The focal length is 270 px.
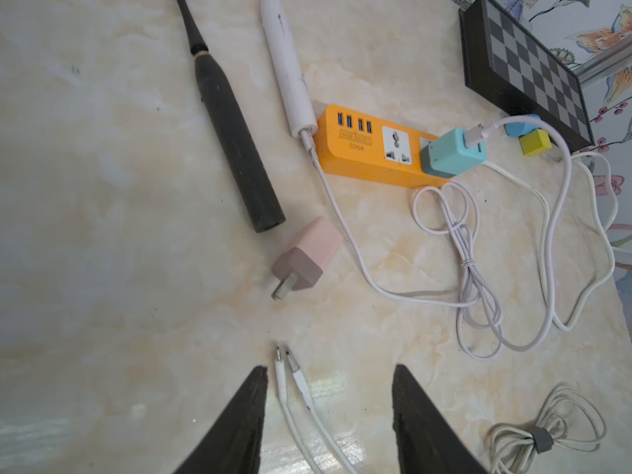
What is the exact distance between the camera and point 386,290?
252 mm

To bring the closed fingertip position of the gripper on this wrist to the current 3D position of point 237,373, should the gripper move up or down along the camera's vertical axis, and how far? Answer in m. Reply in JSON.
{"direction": "down", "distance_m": 0.038}

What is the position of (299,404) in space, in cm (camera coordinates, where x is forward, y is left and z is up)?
(19.9, 1.1, -11.5)

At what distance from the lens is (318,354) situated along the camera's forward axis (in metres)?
0.21

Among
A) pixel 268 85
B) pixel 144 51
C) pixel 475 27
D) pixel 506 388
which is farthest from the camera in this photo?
pixel 475 27

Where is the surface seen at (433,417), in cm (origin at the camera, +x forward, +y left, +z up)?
(7.0, -3.1, -4.5)

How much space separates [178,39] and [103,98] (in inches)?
2.95

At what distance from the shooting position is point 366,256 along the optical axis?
0.819 feet

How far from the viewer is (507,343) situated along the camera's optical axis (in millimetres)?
287

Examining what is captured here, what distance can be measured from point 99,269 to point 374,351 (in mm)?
207

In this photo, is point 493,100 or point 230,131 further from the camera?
point 493,100

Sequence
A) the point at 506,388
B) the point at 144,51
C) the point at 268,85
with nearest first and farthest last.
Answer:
the point at 144,51 → the point at 268,85 → the point at 506,388

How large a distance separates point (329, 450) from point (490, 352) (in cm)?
21.3

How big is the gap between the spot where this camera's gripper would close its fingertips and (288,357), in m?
0.11

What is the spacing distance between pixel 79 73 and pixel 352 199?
0.711ft

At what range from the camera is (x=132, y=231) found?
0.18 m

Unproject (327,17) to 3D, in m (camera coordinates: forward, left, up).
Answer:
(0.290, -0.014, 0.229)

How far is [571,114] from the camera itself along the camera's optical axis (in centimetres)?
46.4

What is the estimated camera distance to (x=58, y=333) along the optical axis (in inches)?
6.12

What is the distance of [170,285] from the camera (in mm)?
181

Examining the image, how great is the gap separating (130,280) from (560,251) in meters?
0.57

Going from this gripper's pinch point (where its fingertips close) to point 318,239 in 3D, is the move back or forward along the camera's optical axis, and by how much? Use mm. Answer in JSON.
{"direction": "forward", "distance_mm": 90}

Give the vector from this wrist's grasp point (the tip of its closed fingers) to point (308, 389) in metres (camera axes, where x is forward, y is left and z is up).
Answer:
(0.108, 0.011, -0.059)

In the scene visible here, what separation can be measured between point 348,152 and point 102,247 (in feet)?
0.61

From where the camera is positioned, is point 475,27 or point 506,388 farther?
point 475,27

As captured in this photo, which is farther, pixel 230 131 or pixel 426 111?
pixel 426 111

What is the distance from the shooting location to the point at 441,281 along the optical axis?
284mm
